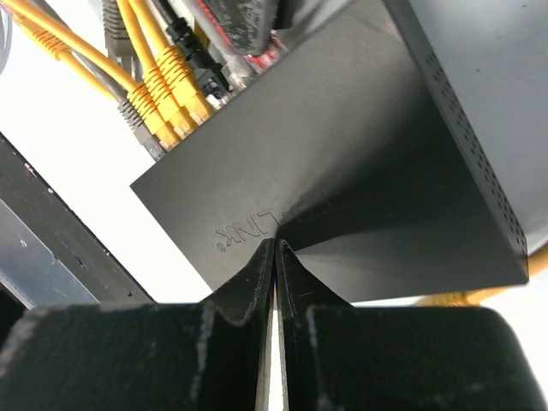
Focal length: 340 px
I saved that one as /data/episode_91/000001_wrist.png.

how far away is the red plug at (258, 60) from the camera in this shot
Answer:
5 inches.
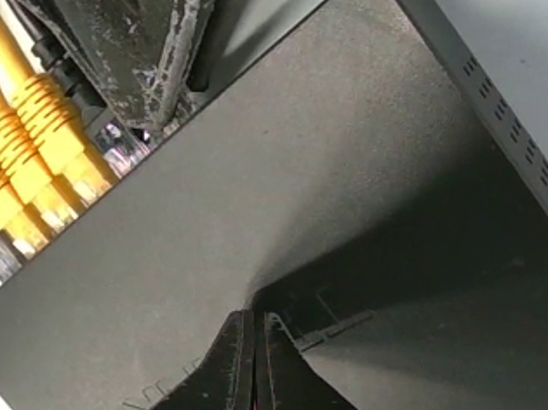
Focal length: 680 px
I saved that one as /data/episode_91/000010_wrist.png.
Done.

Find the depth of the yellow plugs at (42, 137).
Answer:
7 inches.
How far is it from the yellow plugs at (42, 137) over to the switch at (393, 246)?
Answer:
4 inches.
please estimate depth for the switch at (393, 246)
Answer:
5 inches.
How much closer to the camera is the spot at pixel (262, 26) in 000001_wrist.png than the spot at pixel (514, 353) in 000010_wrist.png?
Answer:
1 inch.
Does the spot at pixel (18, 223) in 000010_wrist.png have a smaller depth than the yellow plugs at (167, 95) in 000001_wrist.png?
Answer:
No.
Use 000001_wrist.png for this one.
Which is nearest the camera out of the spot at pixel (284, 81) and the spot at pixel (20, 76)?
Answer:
The spot at pixel (284, 81).
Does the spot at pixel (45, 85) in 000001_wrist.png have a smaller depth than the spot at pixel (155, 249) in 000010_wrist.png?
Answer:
No.
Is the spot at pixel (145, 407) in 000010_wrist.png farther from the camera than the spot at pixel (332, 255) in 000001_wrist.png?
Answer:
Yes.
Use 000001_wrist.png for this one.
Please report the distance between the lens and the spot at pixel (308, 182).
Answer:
5 inches.
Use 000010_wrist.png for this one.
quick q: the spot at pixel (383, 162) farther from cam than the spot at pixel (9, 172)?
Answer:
No.
